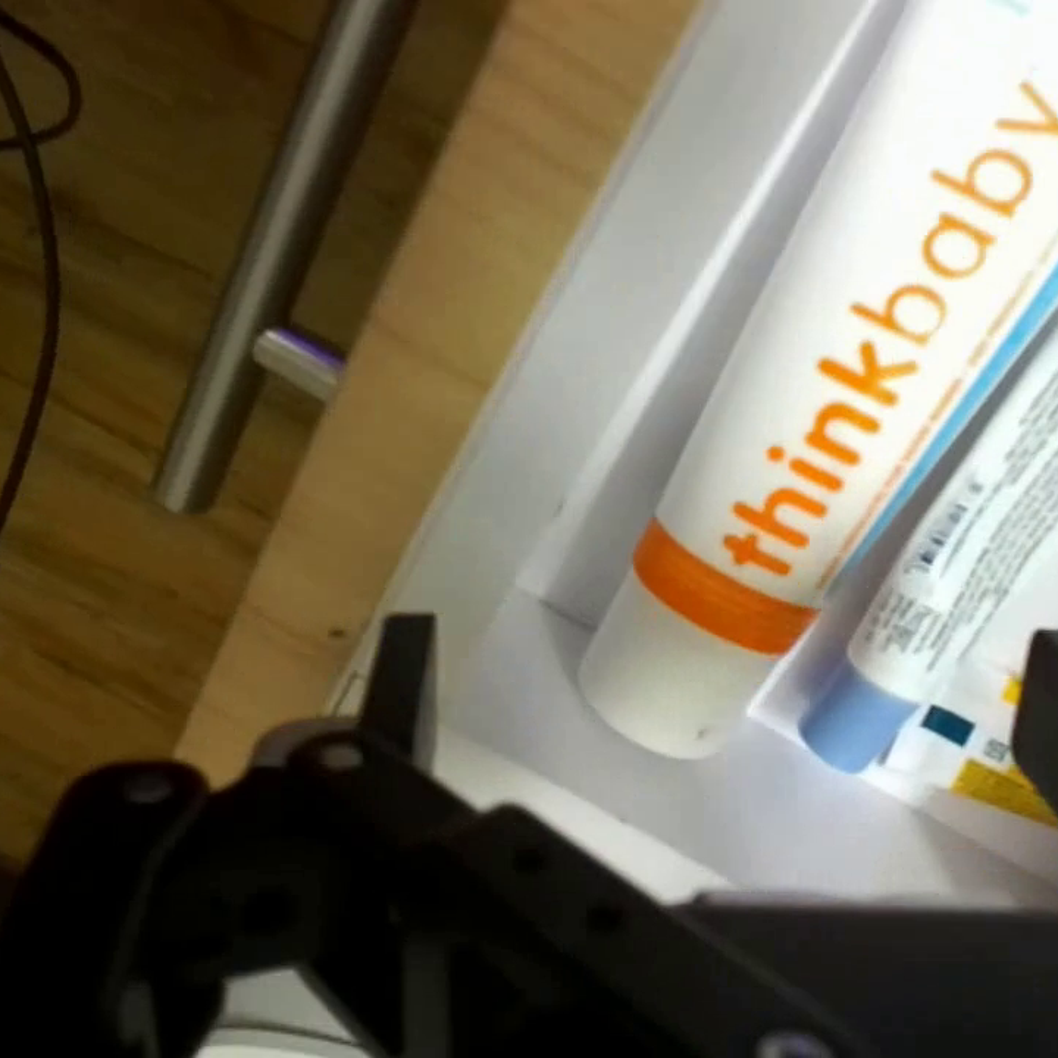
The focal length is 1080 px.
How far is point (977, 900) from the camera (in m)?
0.24
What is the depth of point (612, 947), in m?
0.08
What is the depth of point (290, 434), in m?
1.06
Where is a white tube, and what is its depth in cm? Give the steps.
Position in the image: (941, 247)
Edges: (772, 275), (971, 410)
Size in the image = √((971 - 772)² + (410 - 275)²) = 240 px
Real size ≈ 4.1 cm
Distance from the camera = focal length × real size / size in the image = 1080 × 4.1 / 240 = 18.4 cm
